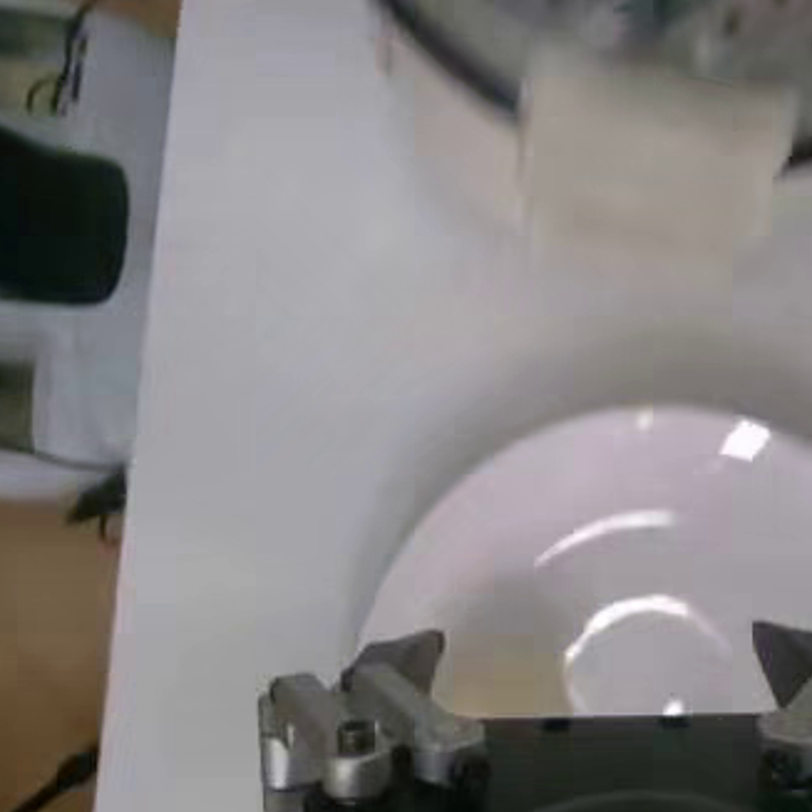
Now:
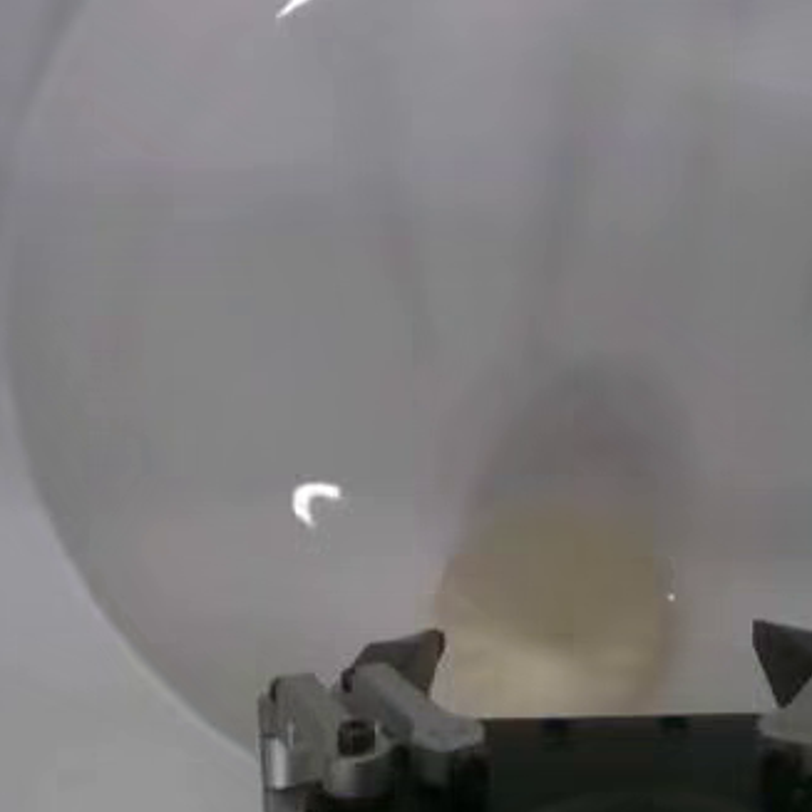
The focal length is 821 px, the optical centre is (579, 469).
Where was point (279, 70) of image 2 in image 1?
[504, 568]
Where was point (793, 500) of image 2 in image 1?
out of view
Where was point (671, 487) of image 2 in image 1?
hidden
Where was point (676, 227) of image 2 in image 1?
[738, 641]
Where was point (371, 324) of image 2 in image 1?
[552, 710]
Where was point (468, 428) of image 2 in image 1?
hidden
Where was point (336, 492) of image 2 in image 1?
out of view
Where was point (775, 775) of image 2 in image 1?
on the gripper
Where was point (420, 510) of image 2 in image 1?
out of view
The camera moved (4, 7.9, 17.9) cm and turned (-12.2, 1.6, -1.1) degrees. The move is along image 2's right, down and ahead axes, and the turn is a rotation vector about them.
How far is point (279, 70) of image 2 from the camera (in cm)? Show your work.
Same point in image 1: (504, 568)
Lens distortion: small
With the camera's turn undone = (504, 568) rotated by (12.2, -1.6, 1.1) degrees = (481, 391)
Parallax in y = 391 - 70 = 321 px
Pixels from centre = 391 - 469 = -78 px
Depth = (focal length * move down - pixels from centre * move ahead) / parallax = (821 * 7.9 - (-78) * 17.9) / 321 = (6485.9 - (-1396.2)) / 321 = 7882.1 / 321 = 24.6 cm
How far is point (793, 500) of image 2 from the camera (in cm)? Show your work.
Same point in image 1: out of view, so can't triangulate
Depth ~ 29.0 cm
